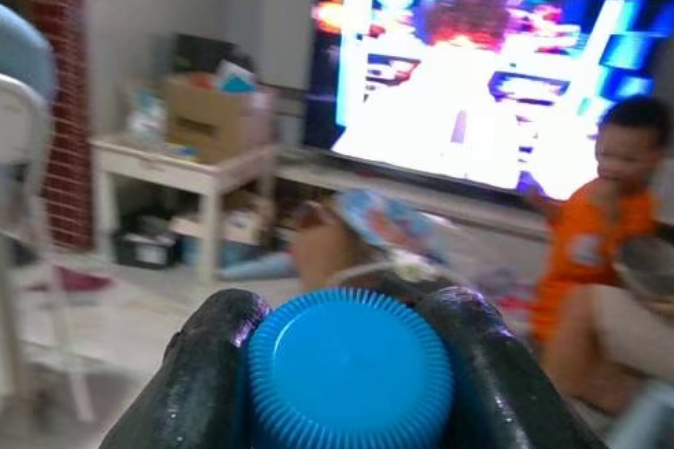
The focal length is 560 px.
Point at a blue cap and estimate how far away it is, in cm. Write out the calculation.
Pixel: (349, 371)
Edges: (253, 403), (450, 396)
Apparent span = sqrt((450 - 253)^2 + (403 - 396)^2) = 197 px
Actual span: about 2.6 cm
Depth = focal length * actual span / apparent span = 560 * 2.6 / 197 = 7.4 cm
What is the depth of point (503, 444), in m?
0.062
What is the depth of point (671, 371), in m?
1.017
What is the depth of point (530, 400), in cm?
6.5
